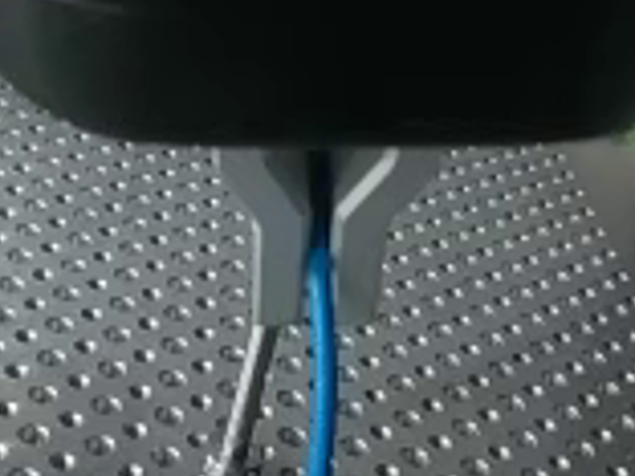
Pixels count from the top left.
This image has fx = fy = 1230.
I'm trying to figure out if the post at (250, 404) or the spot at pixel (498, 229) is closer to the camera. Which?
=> the post at (250, 404)
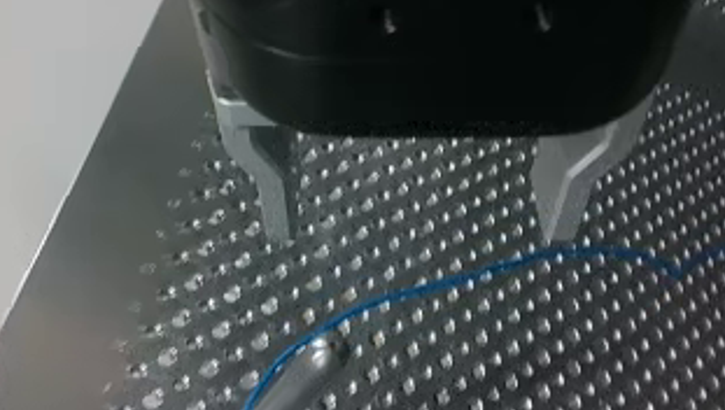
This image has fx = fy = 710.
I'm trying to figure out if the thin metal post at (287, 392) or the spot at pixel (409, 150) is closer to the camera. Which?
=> the thin metal post at (287, 392)
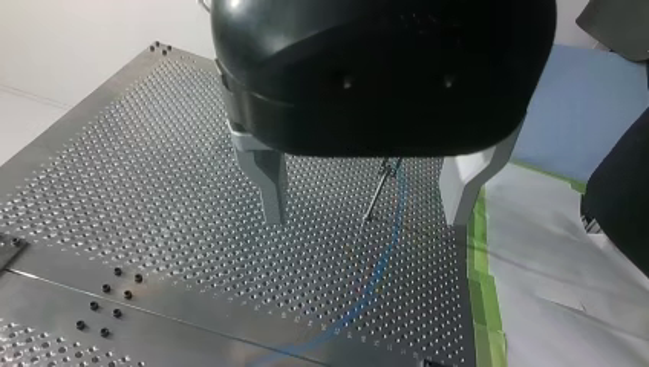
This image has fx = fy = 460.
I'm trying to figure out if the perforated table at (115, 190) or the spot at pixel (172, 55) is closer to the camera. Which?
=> the perforated table at (115, 190)
